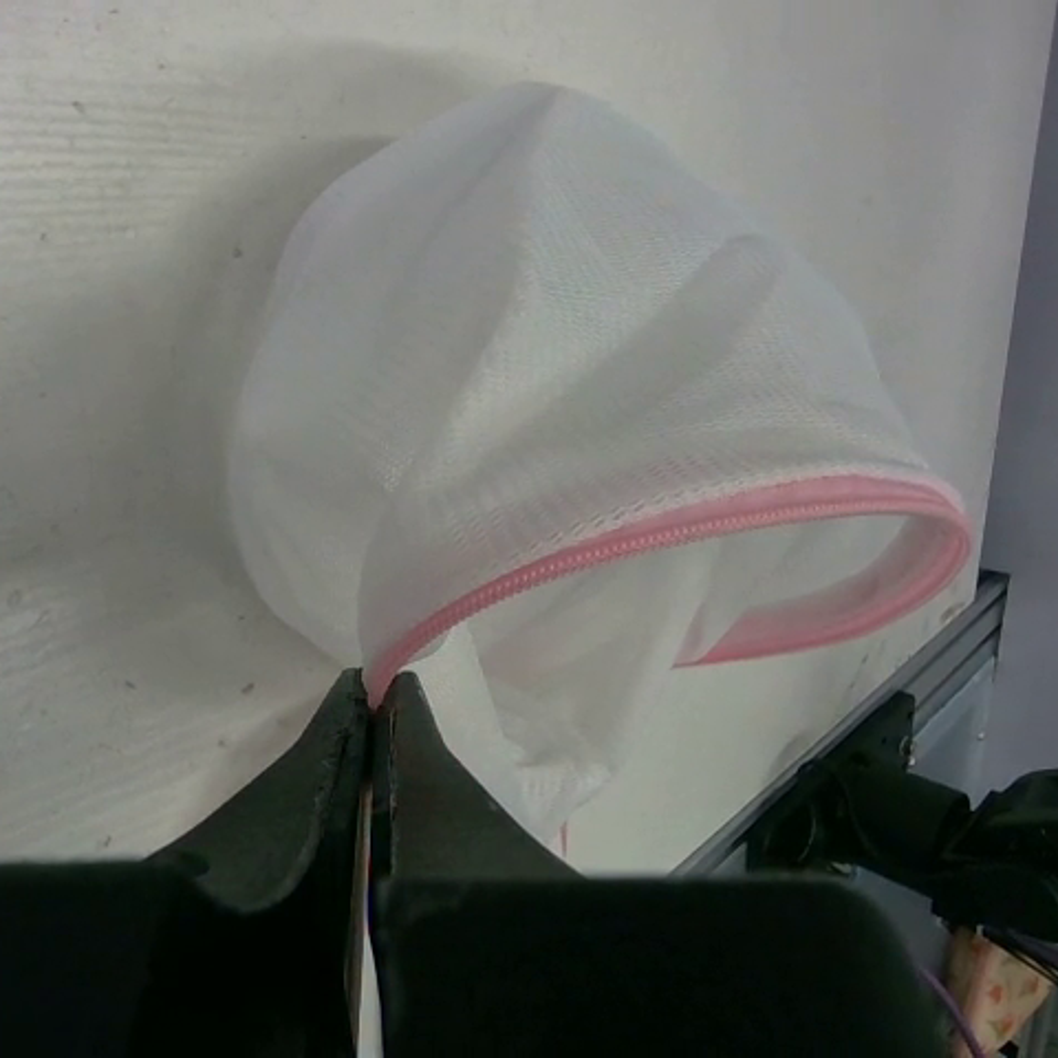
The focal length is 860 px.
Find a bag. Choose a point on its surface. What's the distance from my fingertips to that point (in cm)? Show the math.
Where the fingertips would meet: pixel (391, 678), depth ≈ 14.8 cm
Bag: pixel (545, 364), depth ≈ 13.3 cm
Forward = object depth - fingertip depth = 13.3 - 14.8 = -1.5 cm
Right of the fingertips ≈ 2.5 cm
Down from the fingertips ≈ -5.1 cm
Total distance = √(forward² + right² + down²) = √((-1.5)² + 2.5² + (-5.1)²) = 5.9 cm
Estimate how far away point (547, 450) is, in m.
0.126
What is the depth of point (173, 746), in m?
0.217
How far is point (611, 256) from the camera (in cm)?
14.0
